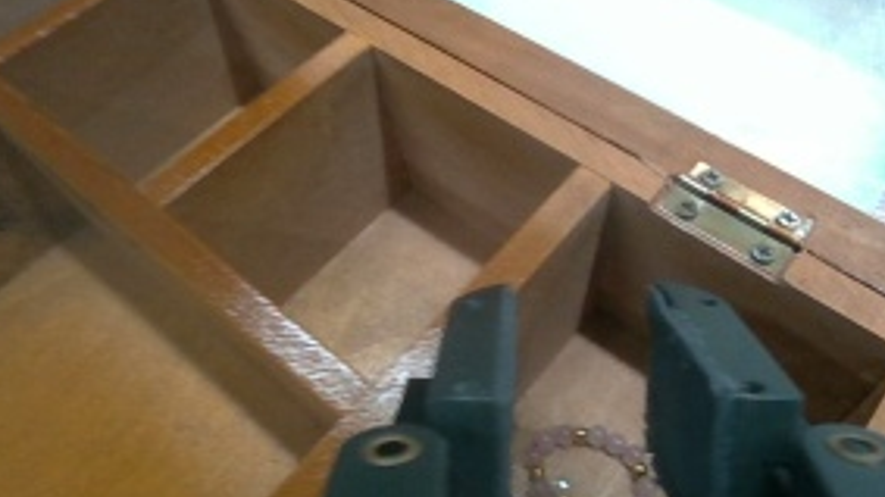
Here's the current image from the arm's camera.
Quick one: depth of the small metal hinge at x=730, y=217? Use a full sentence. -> The z-distance from the camera to the small metal hinge at x=730, y=217 is 12.3 cm.
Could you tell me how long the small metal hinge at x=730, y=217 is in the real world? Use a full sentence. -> In the real world, the longest dimension of the small metal hinge at x=730, y=217 is about 2.6 cm.
